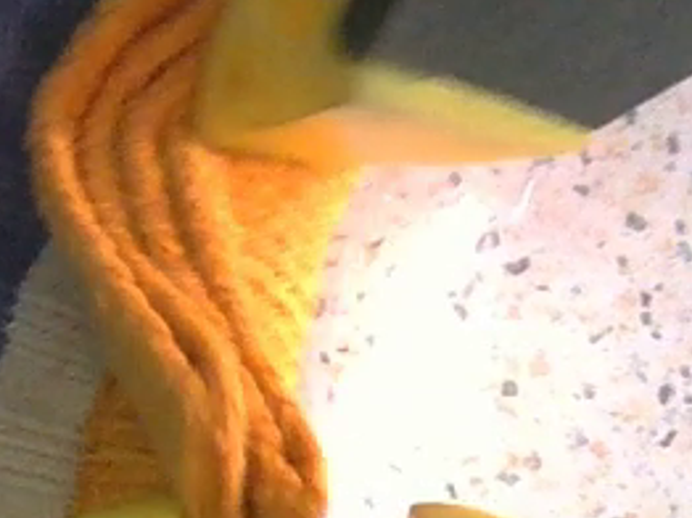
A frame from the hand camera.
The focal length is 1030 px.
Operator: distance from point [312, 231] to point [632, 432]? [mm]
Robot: Around 66 mm.
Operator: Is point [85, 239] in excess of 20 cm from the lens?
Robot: no
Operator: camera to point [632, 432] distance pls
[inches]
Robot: 5.9 in, roughly.
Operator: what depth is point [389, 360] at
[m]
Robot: Close to 0.136 m.
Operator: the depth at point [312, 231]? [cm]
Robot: Somewhere near 11.0 cm.
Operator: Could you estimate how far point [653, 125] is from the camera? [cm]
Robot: I'd estimate 16.1 cm.
